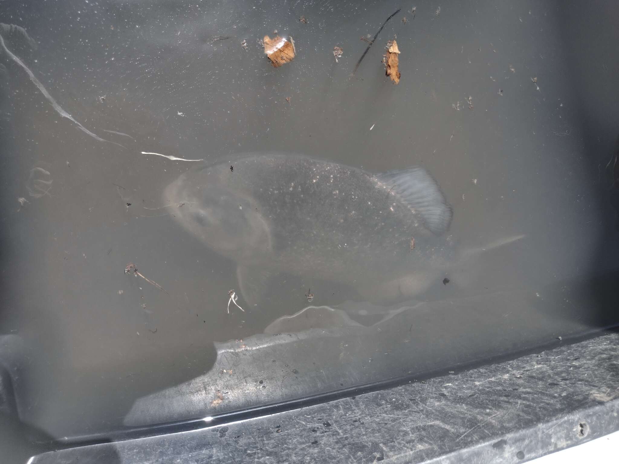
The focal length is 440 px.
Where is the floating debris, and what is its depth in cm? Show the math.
Location: (373, 41)
Edges: (352, 75), (398, 8)
Size in pixels = sqrt((398 - 352)**2 + (75 - 8)**2) = 81 px
Real size ~ 7.6 cm
Distance from the camera = focal length * real size / size in pixels = 440 * 7.6 / 81 = 41.3 cm
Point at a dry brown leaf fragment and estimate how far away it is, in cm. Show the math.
Location: (392, 61)
Edges: (390, 40), (393, 83)
Size in pixels = sqrt((393 - 390)**2 + (83 - 40)**2) = 43 px
Real size ~ 4.0 cm
Distance from the camera = focal length * real size / size in pixels = 440 * 4.0 / 43 = 40.9 cm
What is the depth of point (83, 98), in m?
0.393
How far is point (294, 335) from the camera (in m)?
0.447
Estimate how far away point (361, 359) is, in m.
0.453
